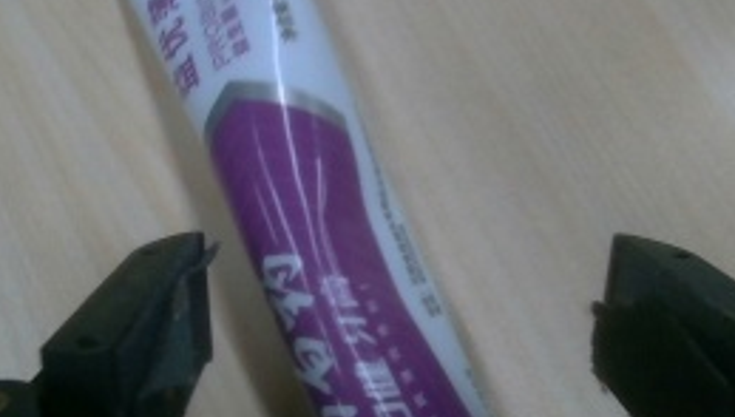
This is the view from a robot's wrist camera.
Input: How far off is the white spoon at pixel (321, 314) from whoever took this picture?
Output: no white spoon in this image
